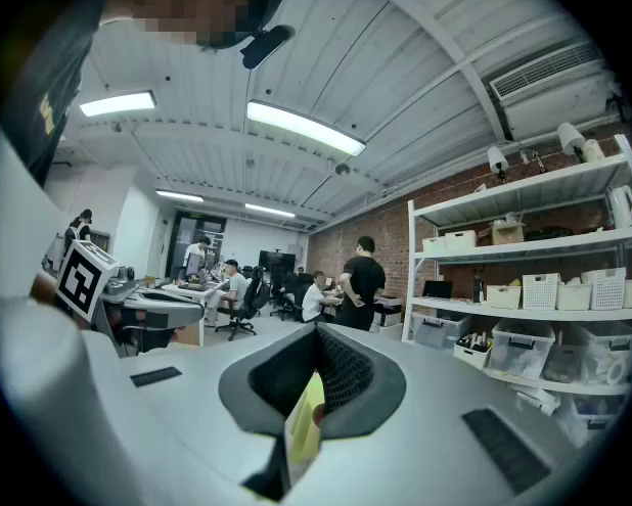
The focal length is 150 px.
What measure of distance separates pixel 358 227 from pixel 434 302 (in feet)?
7.87

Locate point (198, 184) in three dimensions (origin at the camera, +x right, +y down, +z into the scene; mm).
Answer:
(-2915, -1679, 3120)

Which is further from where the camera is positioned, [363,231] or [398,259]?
[363,231]

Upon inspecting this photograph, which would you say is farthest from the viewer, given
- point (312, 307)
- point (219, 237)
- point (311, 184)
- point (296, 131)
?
point (219, 237)

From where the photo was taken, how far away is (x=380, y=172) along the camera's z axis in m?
2.28

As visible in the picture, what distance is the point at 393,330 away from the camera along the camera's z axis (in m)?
1.74

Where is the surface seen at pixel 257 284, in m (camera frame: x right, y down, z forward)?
(-0.948, 0.514, 2.393)

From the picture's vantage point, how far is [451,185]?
1.49 m

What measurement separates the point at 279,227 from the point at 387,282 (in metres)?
4.33

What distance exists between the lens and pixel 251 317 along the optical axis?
2370 mm

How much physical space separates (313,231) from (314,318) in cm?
353.1

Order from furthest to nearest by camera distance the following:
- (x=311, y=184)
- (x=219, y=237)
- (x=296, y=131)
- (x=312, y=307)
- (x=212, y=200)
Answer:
(x=219, y=237)
(x=212, y=200)
(x=311, y=184)
(x=312, y=307)
(x=296, y=131)

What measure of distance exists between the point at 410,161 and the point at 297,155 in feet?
5.48

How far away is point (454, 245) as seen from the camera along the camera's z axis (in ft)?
3.34

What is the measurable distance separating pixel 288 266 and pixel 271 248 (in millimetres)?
889

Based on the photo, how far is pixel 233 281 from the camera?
2.22 metres

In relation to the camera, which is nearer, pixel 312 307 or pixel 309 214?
pixel 312 307

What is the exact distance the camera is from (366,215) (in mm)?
3049

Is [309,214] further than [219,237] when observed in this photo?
No

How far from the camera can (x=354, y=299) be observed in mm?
1529

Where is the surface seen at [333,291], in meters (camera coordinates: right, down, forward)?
(0.408, 0.893, 3.474)

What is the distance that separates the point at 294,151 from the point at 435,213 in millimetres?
1935

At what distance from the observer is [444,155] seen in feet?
5.10
